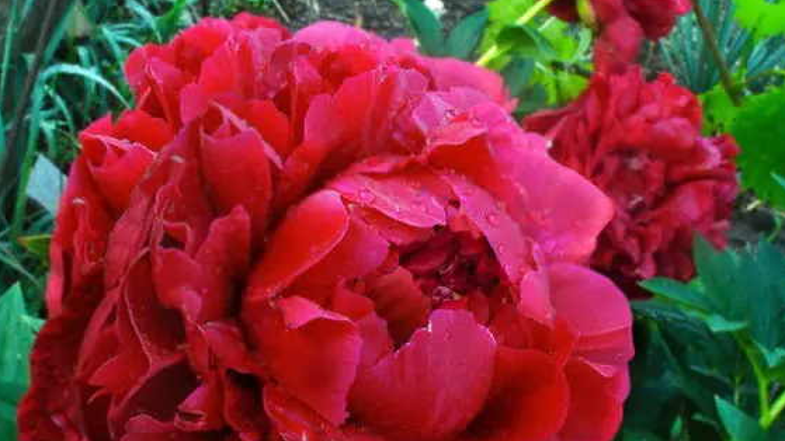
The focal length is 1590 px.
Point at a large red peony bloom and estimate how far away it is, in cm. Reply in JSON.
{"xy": [646, 172], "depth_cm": 70.3}
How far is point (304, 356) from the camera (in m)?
0.44
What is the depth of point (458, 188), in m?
0.47
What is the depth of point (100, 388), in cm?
44.9
